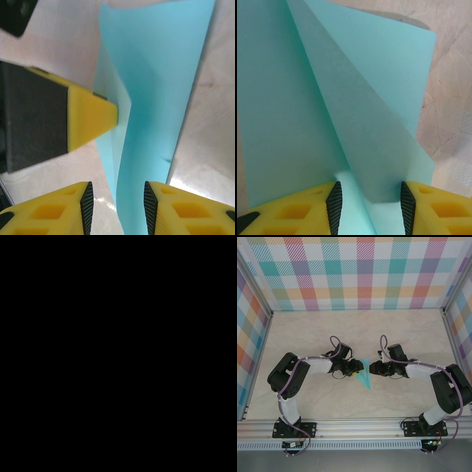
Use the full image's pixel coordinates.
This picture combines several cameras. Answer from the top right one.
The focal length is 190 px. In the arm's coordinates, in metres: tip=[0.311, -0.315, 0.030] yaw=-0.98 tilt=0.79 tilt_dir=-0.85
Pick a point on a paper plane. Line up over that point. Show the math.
Paper plane: at (362, 122)
Spot straight below the gripper: (369, 190)
Error right in the picture ~ -0.004 m
Error up in the picture ~ 0.036 m
Picture right, in the arm's axes = (cos(yaw), sin(yaw)) = (cos(-0.98), sin(-0.98)) = (0.557, -0.830)
Picture up, in the arm's axes = (-sin(yaw), cos(yaw)) = (0.830, 0.557)
Move = error right * picture right + error up * picture up = -0.004 * (0.557, -0.830) + 0.036 * (0.830, 0.557) = (0.028, 0.023) m
Target = tip + move = (0.311, -0.315) + (0.028, 0.023) = (0.339, -0.292) m
Distance to move = sqrt(0.028**2 + 0.023**2) = 0.036 m
Lined up before moving (within 0.02 m)? 0.036 >= 0.02, so no
